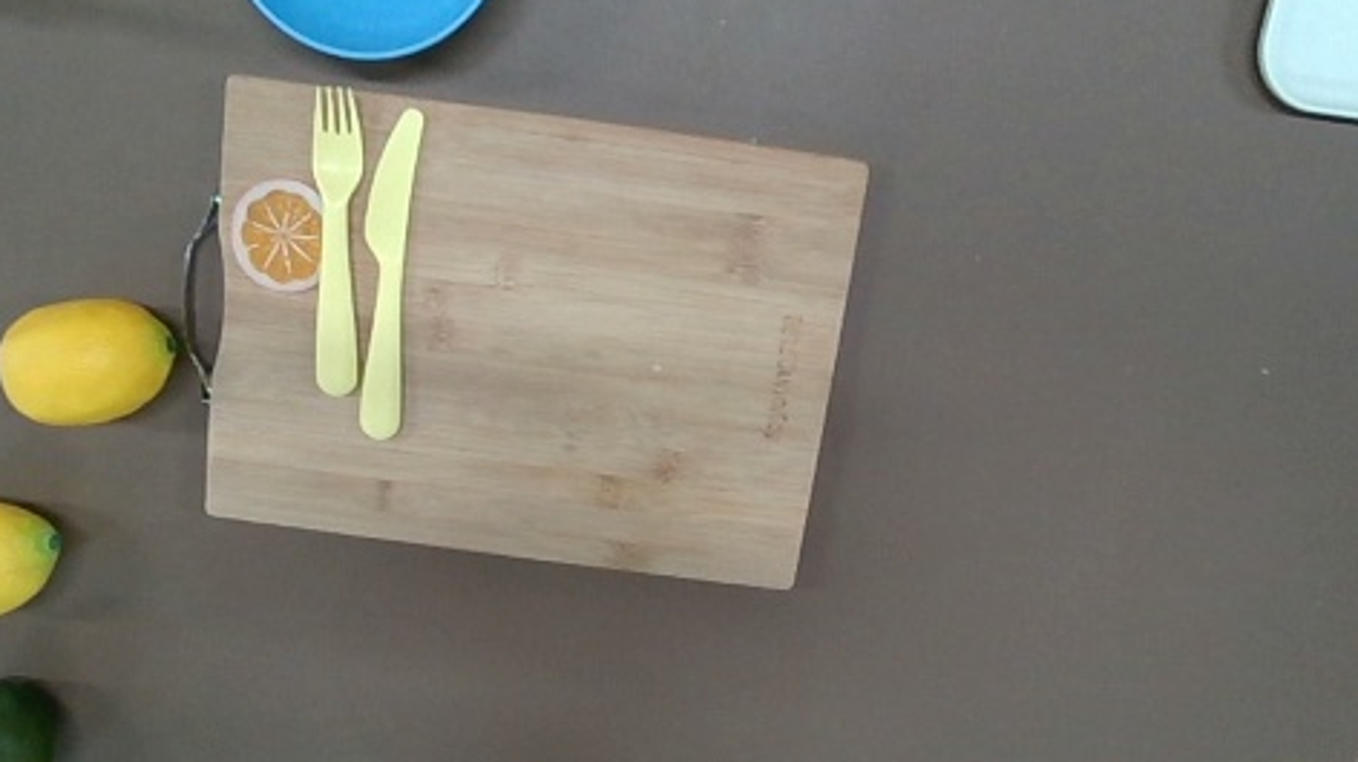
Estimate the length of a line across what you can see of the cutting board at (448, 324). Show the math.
Real span ≈ 32.3 cm
Opposite edges: (225, 293), (829, 379)
Apparent span = √((829 − 225)² + (379 − 293)²) = 610 px
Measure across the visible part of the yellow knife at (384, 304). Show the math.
Real span ≈ 16.5 cm
Opposite edges: (374, 435), (398, 123)
Apparent span = √((398 − 374)² + (435 − 123)²) = 313 px
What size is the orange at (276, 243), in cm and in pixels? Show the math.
Real span ≈ 5.6 cm
Opposite edges: (276, 179), (276, 288)
Apparent span = 288 − 179 = 109 px
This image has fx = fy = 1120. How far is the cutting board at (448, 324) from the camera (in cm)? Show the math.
Distance from the camera = focal length × real span ÷ apparent span = 1120 × 32.3 ÷ 610 = 59.3 cm
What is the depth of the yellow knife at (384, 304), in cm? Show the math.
Distance from the camera = focal length × real span ÷ apparent span = 1120 × 16.5 ÷ 313 = 59.0 cm
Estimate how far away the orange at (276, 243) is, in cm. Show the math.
Distance from the camera = focal length × real span ÷ apparent span = 1120 × 5.6 ÷ 109 = 57.5 cm
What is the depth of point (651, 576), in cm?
63.5
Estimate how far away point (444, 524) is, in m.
0.62
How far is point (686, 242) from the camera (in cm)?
58.2
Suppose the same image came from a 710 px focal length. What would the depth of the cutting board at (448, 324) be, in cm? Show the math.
Distance from the camera = focal length × real span ÷ apparent span = 710 × 32.3 ÷ 610 = 37.6 cm
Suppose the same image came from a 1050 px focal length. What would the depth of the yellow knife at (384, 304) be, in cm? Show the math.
Distance from the camera = focal length × real span ÷ apparent span = 1050 × 16.5 ÷ 313 = 55.4 cm
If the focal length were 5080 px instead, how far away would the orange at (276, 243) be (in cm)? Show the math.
Distance from the camera = focal length × real span ÷ apparent span = 5080 × 5.6 ÷ 109 = 261.0 cm
